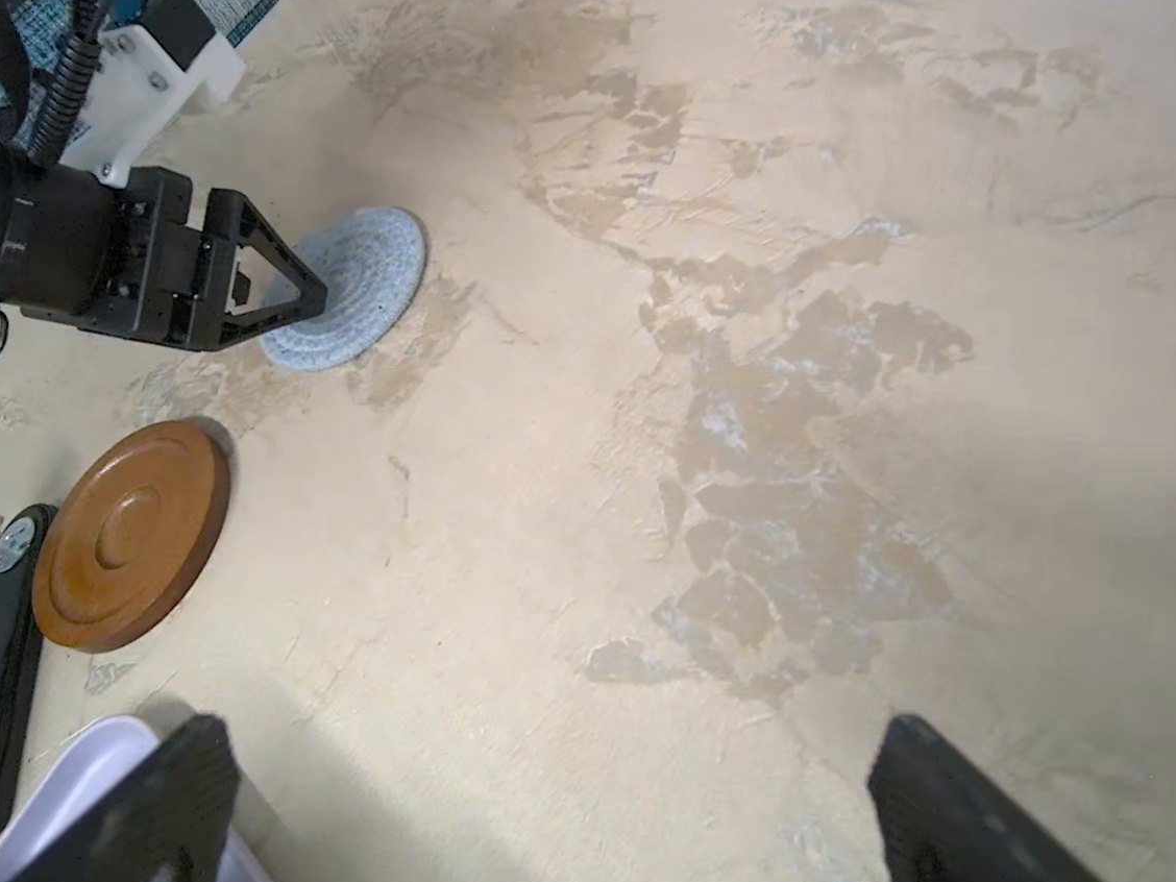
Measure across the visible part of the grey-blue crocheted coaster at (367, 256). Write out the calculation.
True size ~ 9.8 cm
Opposite edges: (316, 370), (380, 208)
Size in pixels = sqrt((380 - 316)**2 + (370 - 208)**2) = 174 px
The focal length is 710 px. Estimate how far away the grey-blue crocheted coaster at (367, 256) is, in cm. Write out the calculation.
Depth = focal length * true size / size in pixels = 710 * 9.8 / 174 = 40.0 cm
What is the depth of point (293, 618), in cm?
29.8
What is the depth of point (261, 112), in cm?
55.3
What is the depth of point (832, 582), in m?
0.225
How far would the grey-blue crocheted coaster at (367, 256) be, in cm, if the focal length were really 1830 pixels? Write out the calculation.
Depth = focal length * true size / size in pixels = 1830 * 9.8 / 174 = 103.1 cm
